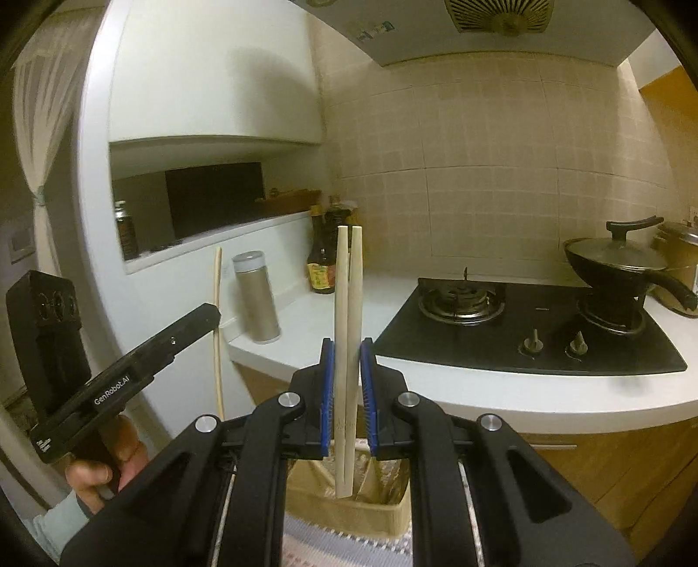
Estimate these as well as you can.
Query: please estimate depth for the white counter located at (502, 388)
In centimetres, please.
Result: Looks like 33.9 cm.
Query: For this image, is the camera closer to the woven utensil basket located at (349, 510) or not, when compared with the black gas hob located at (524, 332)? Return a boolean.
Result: true
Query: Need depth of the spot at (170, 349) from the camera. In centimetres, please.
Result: Roughly 13.1 cm from the viewpoint.
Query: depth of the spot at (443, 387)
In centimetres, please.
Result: I'd say 37.4 cm.
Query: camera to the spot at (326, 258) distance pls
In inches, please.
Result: Roughly 31.1 in from the viewpoint.
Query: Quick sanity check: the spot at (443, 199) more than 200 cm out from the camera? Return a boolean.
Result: false
